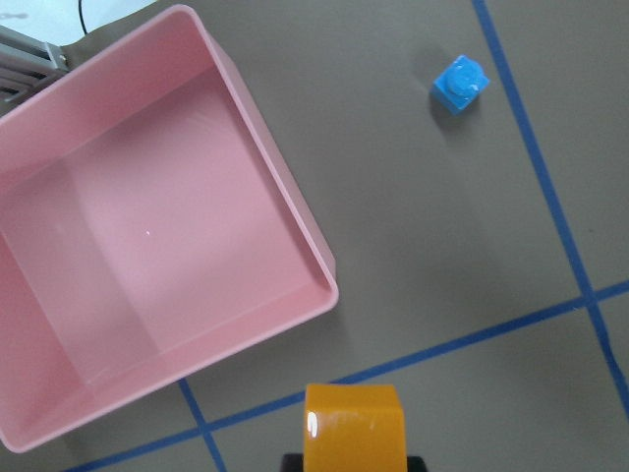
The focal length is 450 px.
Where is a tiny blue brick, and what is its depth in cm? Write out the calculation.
Position in the image: (462, 83)
Opposite edges: (446, 69), (474, 98)
Size in the image = √((474 − 446)² + (98 − 69)²) = 40 px
Real size ≈ 3.2 cm
Distance from the camera = focal length × real size ÷ size in the image = 450 × 3.2 ÷ 40 = 36.0 cm
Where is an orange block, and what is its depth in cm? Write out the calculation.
Position in the image: (352, 422)
Opposite edges: (305, 428), (404, 428)
Size in the image = 404 − 305 = 99 px
Real size ≈ 2.9 cm
Distance from the camera = focal length × real size ÷ size in the image = 450 × 2.9 ÷ 99 = 13.2 cm
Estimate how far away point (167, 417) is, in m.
0.473
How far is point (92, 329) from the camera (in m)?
0.471
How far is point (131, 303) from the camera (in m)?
0.461
